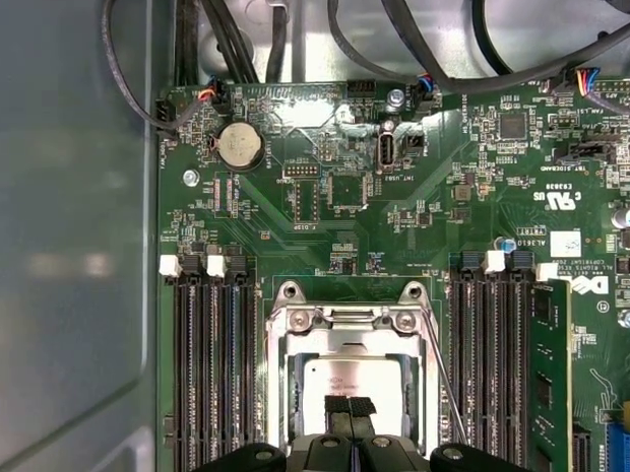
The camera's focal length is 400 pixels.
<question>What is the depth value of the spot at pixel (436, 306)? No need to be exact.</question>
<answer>~18 cm</answer>
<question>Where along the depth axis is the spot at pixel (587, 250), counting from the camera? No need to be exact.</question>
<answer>~17 cm</answer>
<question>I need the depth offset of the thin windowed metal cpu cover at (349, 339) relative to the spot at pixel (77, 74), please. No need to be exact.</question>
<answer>~4 cm</answer>
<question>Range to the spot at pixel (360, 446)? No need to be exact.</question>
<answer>~11 cm</answer>
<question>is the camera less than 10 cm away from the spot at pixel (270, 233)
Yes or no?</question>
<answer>no</answer>
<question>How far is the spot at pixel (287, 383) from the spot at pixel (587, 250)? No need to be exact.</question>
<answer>~15 cm</answer>
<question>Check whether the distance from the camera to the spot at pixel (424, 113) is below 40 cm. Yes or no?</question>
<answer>yes</answer>
